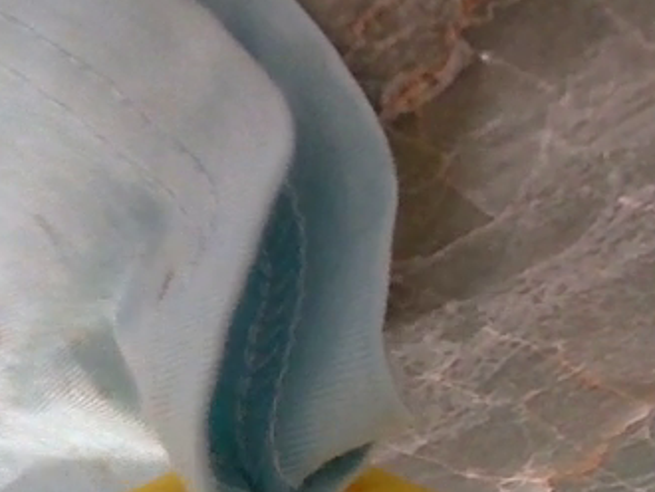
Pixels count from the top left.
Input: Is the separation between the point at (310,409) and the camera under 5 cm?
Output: no
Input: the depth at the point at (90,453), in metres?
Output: 0.111 m
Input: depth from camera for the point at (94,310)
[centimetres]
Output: 9.4 cm
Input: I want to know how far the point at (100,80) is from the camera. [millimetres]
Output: 74 mm
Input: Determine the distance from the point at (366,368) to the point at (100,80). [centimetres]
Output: 3.9 cm
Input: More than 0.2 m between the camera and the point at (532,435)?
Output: no
